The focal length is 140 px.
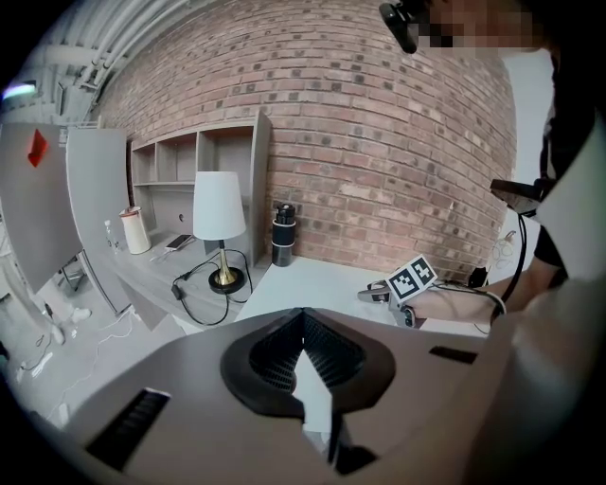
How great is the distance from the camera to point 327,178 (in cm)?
54.2

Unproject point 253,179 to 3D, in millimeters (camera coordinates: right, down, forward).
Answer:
(-167, -211, 461)

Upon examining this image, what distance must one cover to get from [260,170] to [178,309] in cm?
55.4

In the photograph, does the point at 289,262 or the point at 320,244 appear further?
the point at 320,244

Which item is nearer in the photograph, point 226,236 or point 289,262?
point 226,236

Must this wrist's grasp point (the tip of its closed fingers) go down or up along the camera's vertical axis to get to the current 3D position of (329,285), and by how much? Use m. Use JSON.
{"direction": "down", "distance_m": 0.121}

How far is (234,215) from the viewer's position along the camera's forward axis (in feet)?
1.207

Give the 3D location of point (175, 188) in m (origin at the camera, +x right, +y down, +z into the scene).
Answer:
(-0.725, -0.302, 0.642)

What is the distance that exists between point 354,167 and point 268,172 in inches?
13.97

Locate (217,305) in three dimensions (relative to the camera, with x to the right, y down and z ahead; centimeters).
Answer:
(-26.3, 20.4, 38.8)

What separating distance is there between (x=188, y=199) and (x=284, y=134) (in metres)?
0.616

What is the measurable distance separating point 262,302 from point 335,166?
0.557 meters

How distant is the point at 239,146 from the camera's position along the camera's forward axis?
1.721 feet

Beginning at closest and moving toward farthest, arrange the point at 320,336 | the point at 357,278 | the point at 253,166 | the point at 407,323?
the point at 320,336 → the point at 407,323 → the point at 253,166 → the point at 357,278

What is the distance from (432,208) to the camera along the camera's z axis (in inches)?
19.60

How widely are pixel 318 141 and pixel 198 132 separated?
472 mm

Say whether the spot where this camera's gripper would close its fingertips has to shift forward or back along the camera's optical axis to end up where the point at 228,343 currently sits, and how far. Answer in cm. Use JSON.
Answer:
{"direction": "back", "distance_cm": 5.1}

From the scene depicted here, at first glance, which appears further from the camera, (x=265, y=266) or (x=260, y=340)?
(x=265, y=266)

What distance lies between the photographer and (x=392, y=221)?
0.556 m

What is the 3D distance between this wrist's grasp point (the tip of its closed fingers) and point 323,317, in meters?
0.020

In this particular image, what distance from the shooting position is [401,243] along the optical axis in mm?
585

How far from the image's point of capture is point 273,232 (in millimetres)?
543

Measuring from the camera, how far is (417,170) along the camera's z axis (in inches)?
17.96

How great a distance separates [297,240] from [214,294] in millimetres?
411

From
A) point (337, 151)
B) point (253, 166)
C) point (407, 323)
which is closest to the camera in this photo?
point (407, 323)

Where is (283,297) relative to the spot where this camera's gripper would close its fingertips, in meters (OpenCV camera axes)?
(-0.066, 0.135, 0.337)

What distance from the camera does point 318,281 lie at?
1.784ft
